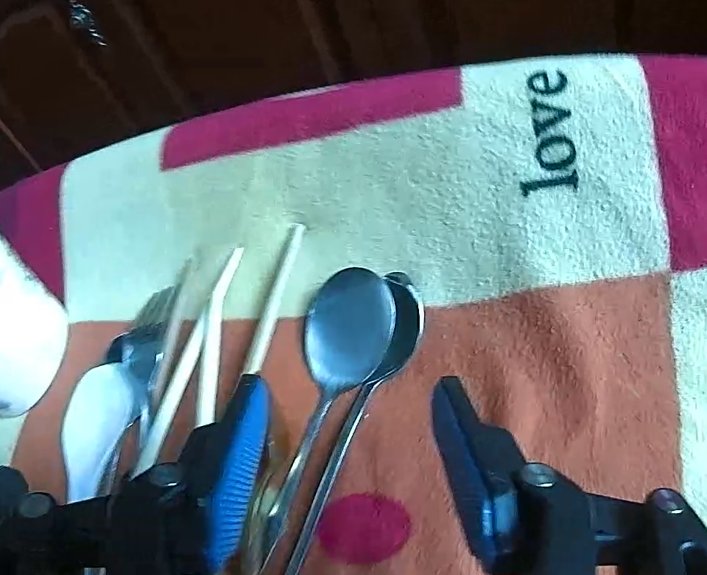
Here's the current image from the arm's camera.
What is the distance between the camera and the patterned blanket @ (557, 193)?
Estimated at 17.0 centimeters.
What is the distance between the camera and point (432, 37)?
Estimated at 53.9 centimeters.
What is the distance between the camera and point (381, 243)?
Estimated at 19.9 centimeters.
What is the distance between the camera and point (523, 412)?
Estimated at 15.5 centimeters.
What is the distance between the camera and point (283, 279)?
Estimated at 20.7 centimeters.
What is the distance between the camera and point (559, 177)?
Estimated at 17.0 centimeters.
